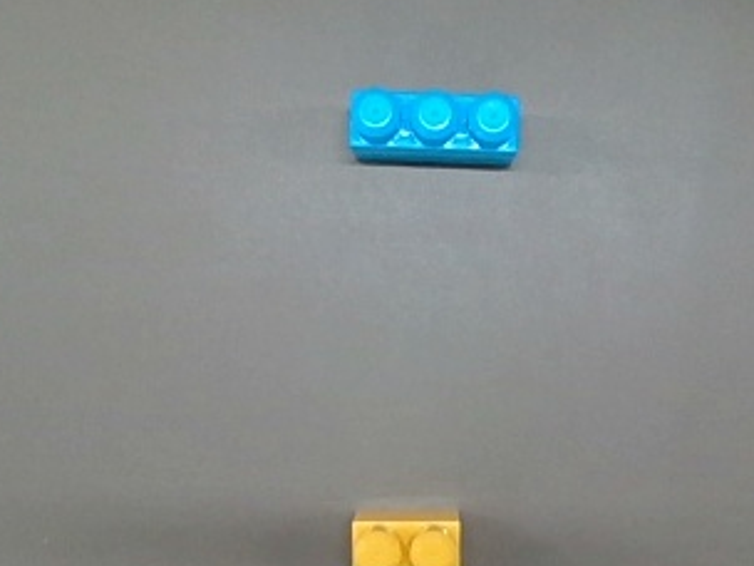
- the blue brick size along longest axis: 92 mm
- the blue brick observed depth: 525 mm
